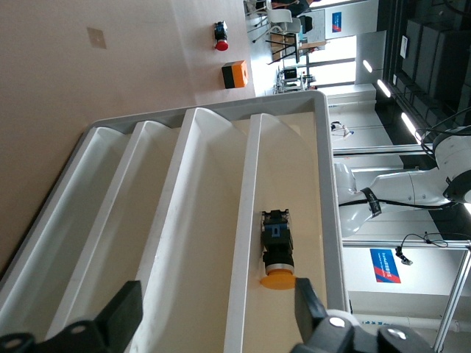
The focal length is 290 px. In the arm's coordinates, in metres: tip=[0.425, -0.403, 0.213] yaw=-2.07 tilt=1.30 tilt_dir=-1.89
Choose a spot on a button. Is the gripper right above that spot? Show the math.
Button: pixel (278, 254)
Where the gripper would land: left of the image
Offset right in the image ≈ 0.100 m
Offset up in the image ≈ 0.002 m
Image right, in the arm's axes = (cos(yaw), sin(yaw)) = (cos(-2.07), sin(-2.07)) = (-0.479, -0.878)
Image up, in the arm's axes = (-sin(yaw), cos(yaw)) = (0.878, -0.479)
Move = offset right * image right + offset up * image up = 0.100 * (-0.479, -0.878) + 0.002 * (0.878, -0.479) = (-0.046, -0.089) m
Goal = tip + move = (0.425, -0.403) + (-0.046, -0.089) = (0.379, -0.492) m
Length of the move = sqrt((-0.046)^2 + (-0.089)^2) = 0.100 m
Lined up (within 0.02 m)? 0.100 >= 0.02, so no
